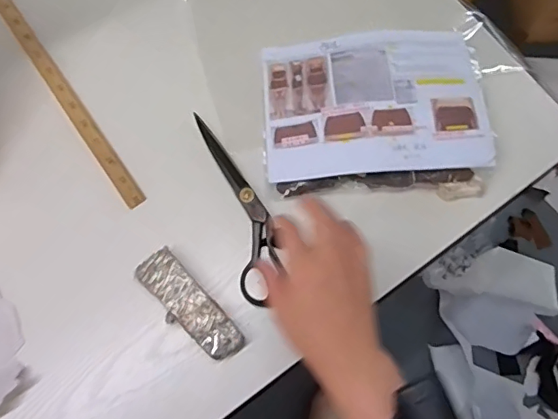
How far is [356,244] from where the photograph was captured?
1.491ft

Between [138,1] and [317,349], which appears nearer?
[317,349]

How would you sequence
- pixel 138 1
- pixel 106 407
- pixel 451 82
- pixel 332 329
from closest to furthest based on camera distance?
1. pixel 332 329
2. pixel 106 407
3. pixel 451 82
4. pixel 138 1

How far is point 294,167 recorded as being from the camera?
657mm

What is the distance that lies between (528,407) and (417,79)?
1.19 metres

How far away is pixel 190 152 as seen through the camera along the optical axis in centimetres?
67.0

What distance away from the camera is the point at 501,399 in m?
1.45

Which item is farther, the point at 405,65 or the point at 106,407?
the point at 405,65

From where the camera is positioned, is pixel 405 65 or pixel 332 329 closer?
pixel 332 329

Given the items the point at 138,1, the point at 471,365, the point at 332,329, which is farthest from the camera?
the point at 471,365

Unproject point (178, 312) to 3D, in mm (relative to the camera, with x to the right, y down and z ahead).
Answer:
(-112, 114, 581)

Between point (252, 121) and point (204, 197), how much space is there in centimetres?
12.5

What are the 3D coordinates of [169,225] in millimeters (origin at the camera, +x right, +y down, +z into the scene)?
(-136, 18, 641)

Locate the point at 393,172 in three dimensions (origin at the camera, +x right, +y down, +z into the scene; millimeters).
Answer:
(149, -49, 645)

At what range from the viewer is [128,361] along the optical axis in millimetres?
589

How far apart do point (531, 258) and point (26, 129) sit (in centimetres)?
149.6

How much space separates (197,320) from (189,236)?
0.361ft

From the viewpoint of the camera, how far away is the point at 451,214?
67.0 centimetres

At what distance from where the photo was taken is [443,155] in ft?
2.11

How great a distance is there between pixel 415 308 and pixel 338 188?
921 millimetres

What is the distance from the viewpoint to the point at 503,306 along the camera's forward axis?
1520mm

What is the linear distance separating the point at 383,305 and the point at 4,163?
3.658 ft

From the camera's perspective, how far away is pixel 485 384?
1455 millimetres
